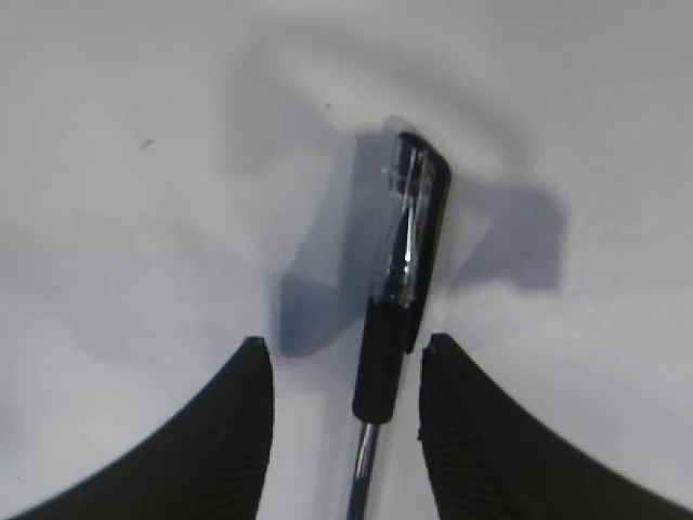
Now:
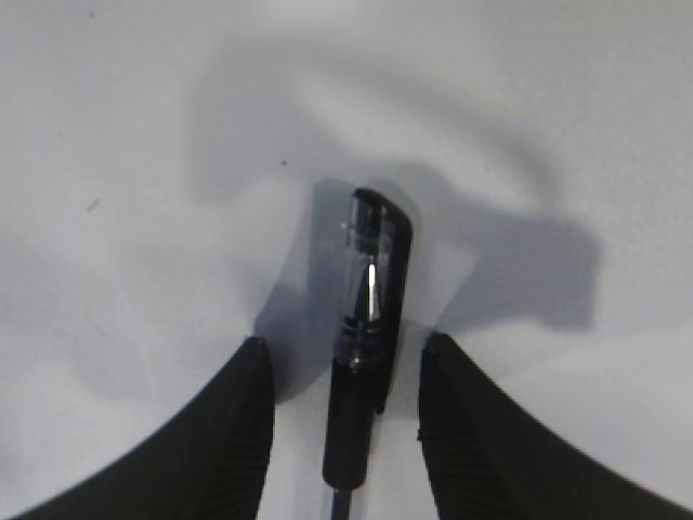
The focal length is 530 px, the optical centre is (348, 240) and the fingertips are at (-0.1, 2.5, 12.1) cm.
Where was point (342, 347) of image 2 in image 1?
[379, 286]
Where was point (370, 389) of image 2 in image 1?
[402, 327]
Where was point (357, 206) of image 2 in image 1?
[401, 147]
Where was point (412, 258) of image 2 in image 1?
[448, 203]
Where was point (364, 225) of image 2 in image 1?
[407, 166]
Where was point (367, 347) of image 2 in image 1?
[403, 285]
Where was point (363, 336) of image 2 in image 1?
[400, 274]
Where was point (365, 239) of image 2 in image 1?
[408, 180]
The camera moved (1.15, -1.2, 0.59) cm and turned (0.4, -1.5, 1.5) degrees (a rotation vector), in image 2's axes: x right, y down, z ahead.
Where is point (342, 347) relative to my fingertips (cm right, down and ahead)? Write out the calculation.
Same point in image 1: (379, 286)
Lens distortion: small
Without the rotation = (379, 286) rotated by (-0.4, 1.5, -1.5) degrees = (394, 289)
Parallax in y = 289 − 347 = -58 px
Pixels from centre = 289 − 240 = 49 px
Depth = (focal length × move down − pixels from centre × move ahead) / parallax = (530 × (-1.2) − 49 × 0.59) / (-58) = (-636 − 28.91) / (-58) = -664.91 / (-58) = 11.5 cm
Right of the camera = (x − centre x) × depth / focal length = (342 − 348) × 11.5 / 530 = -0.1 cm
Down from the camera = (y − centre y) × depth / focal length = (347 − 240) × 11.5 / 530 = 2.3 cm
From the fingertips = (right, down, depth) − fingertips = (-0.1, 2.3, 11.5) − (-0.1, 2.5, 12.1) = (0.0, -0.2, -0.6) cm
Between the fingers? yes
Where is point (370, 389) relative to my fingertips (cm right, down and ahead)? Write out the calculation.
Same point in image 1: (402, 327)
Lens distortion: small
Without the rotation = (402, 327) rotated by (-0.4, 1.5, -1.5) degrees = (418, 329)
Parallax in y = 329 − 389 = -60 px
Pixels from centre = 329 − 240 = 89 px
Depth = (focal length × move down − pixels from centre × move ahead) / parallax = (530 × (-1.2) − 89 × 0.59) / (-60) = (-636 − 52.51) / (-60) = -688.51 / (-60) = 11.5 cm
Right of the camera = (x − centre x) × depth / focal length = (370 − 348) × 11.5 / 530 = 0.5 cm
Down from the camera = (y − centre y) × depth / focal length = (389 − 240) × 11.5 / 530 = 3.2 cm
From the fingertips = (right, down, depth) − fingertips = (0.5, 3.2, 11.5) − (-0.1, 2.5, 12.1) = (0.6, 0.7, -0.6) cm
Between the fingers? yes
